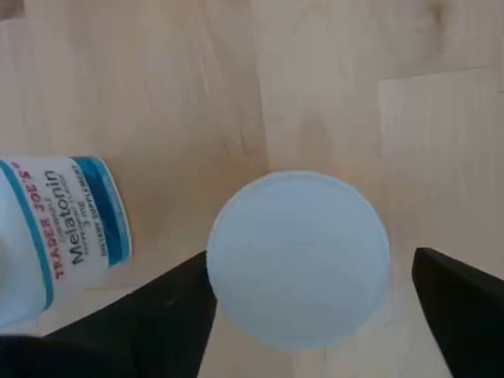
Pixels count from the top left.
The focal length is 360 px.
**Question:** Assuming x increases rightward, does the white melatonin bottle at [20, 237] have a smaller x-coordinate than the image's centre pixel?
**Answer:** yes

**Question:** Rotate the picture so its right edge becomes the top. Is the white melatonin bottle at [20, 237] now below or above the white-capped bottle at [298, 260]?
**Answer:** below

